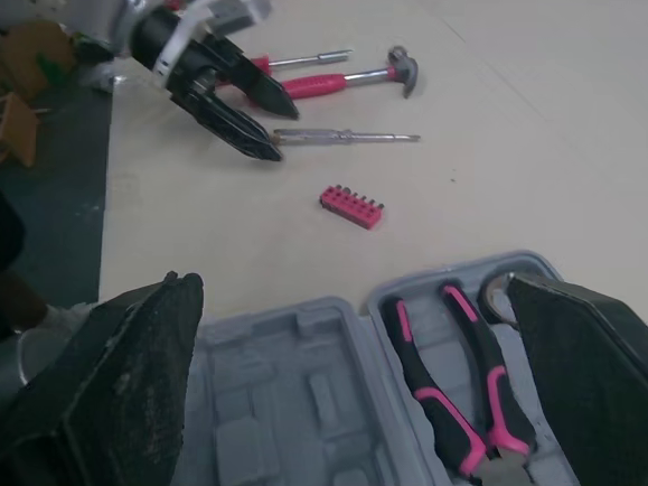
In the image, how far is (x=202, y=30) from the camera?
33.0 centimetres

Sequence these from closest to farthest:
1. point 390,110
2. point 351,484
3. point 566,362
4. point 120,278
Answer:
point 566,362 < point 351,484 < point 120,278 < point 390,110

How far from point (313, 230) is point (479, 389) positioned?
0.17 meters

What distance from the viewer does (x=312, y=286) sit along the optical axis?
30.7cm

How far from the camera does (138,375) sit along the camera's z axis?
6.6cm

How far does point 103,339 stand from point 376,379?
0.18m

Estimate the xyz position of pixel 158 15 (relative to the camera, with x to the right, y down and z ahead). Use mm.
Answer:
(-122, -167, 323)

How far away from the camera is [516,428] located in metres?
0.21

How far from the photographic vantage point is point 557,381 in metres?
0.08

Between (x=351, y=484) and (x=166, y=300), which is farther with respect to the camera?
(x=351, y=484)

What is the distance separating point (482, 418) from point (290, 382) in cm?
10.3

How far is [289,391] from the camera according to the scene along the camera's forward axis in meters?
0.23

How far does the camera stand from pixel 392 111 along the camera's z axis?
43.5cm

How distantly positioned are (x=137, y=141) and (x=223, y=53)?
136mm

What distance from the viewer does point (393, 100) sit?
1.472ft

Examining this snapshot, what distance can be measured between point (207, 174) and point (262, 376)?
0.693ft

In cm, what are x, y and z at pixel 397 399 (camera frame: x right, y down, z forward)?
(3.7, 7.9, 22.0)

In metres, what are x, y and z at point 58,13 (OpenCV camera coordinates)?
(-0.186, -0.160, 0.307)

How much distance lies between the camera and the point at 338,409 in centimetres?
22.6

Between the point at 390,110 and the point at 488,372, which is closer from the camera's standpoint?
the point at 488,372

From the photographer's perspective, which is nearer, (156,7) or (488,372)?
(488,372)

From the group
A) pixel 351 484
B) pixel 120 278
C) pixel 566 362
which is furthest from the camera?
pixel 120 278
